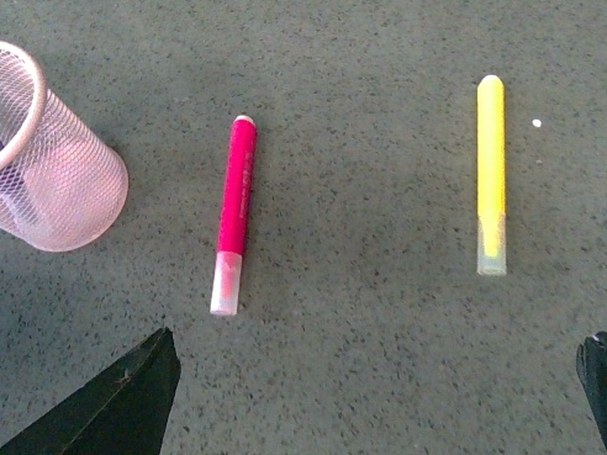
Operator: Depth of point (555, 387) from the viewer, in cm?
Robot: 23.7 cm.
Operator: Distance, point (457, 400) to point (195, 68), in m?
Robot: 0.283 m.
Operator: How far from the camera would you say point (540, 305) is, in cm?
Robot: 25.4 cm.
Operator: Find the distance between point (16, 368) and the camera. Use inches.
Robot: 11.5 in.
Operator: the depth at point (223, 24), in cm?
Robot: 37.7 cm.
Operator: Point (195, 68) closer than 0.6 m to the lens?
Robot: Yes.
